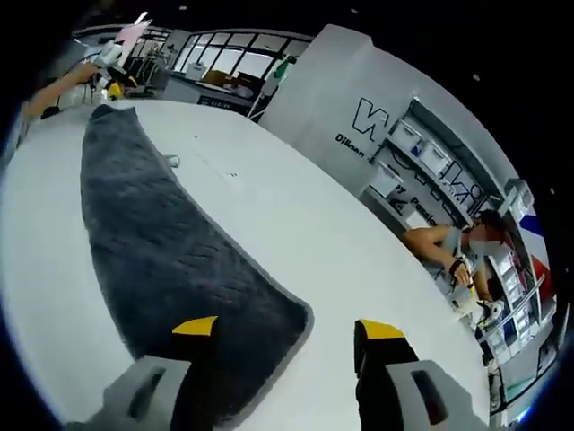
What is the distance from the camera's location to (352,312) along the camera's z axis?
0.888 feet

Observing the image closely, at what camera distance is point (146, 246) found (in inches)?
6.32

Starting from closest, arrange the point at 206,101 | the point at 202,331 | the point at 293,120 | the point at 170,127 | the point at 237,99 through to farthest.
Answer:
the point at 202,331 < the point at 170,127 < the point at 206,101 < the point at 237,99 < the point at 293,120

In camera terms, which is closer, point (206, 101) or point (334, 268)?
point (334, 268)

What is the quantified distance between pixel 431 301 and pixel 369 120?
2.546 m

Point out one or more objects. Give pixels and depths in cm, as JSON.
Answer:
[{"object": "towel", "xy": [161, 242], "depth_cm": 17.7}]

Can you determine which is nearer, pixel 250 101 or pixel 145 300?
pixel 145 300

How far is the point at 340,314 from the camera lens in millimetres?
257

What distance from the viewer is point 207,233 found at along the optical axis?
22.9cm

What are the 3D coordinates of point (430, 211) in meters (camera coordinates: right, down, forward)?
(2.108, -0.269, 2.230)

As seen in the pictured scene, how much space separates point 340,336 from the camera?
8.87 inches

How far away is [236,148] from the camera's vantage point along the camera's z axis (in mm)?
514

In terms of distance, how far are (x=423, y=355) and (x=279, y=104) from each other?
3.114 m

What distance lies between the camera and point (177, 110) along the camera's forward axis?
0.552 meters

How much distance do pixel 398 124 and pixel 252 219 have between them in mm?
2163

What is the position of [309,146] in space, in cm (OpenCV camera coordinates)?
(31.2, -121.2, 257.1)

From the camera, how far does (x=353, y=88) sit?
2.014 meters

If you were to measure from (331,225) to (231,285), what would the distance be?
0.320 meters
